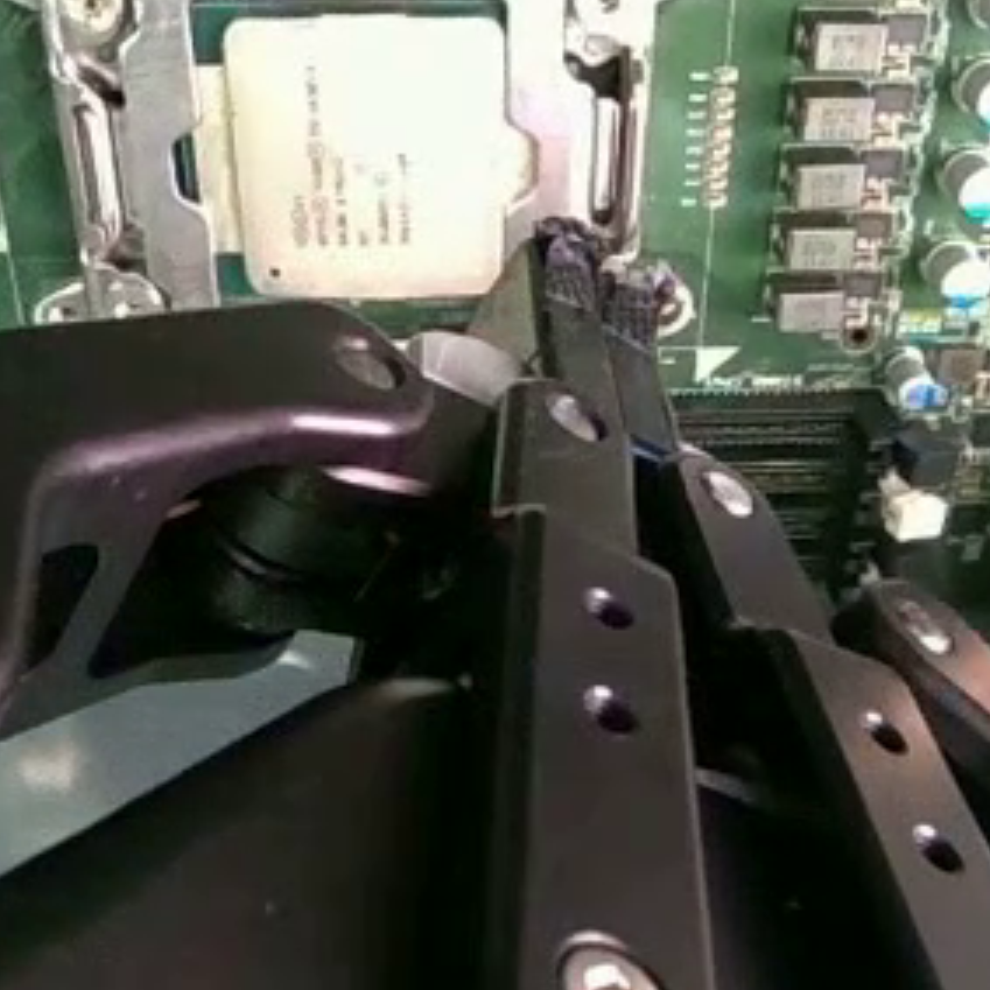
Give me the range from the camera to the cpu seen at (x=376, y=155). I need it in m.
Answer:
0.195 metres.
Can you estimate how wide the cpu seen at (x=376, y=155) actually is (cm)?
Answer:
It measures about 4.6 centimetres.
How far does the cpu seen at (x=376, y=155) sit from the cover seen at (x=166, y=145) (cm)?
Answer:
Roughly 3.0 centimetres.
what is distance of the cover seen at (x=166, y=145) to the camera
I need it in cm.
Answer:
The camera is 19.5 centimetres from the cover seen at (x=166, y=145).
